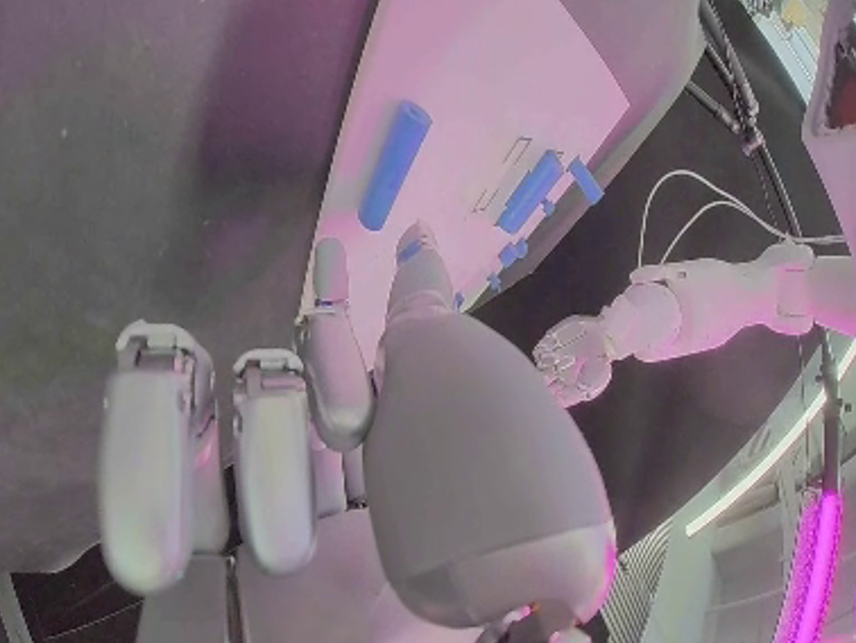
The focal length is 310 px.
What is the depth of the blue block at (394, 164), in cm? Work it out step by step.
Real size ≈ 4.8 cm
Opposite edges: (369, 226), (418, 107)
Size in pixels = √((418 - 369)² + (226 - 107)²) = 129 px
Depth = focal length · real size / size in pixels = 310 · 4.8 / 129 = 11.5 cm
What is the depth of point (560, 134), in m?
0.221
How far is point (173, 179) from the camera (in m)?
0.078
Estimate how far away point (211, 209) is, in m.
0.097
